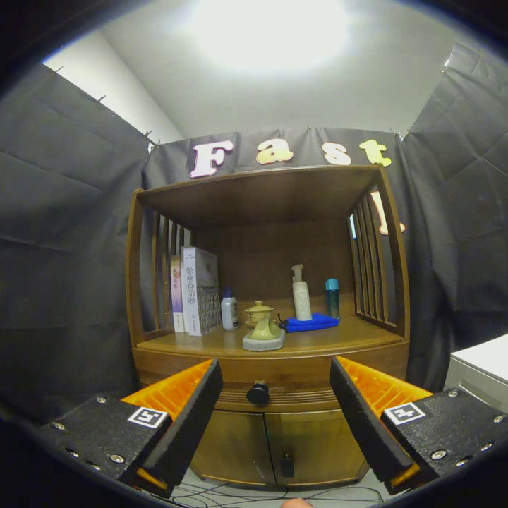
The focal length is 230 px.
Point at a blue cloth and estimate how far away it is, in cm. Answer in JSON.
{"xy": [320, 322], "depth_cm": 51.3}
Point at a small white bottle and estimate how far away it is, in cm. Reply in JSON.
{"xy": [229, 304], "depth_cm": 55.1}
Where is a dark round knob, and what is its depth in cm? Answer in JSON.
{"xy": [257, 394], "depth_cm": 29.6}
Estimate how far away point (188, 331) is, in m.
0.521
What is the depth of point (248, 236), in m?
0.710
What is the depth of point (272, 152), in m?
1.352
